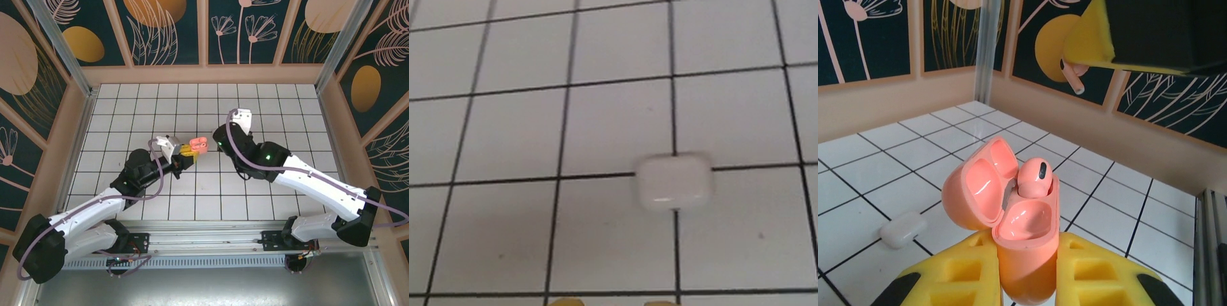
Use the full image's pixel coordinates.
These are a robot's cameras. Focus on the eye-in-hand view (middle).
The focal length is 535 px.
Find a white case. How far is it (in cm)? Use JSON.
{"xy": [674, 181], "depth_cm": 41.8}
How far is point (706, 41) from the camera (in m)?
0.508
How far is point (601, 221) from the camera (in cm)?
42.9
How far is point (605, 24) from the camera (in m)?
0.546
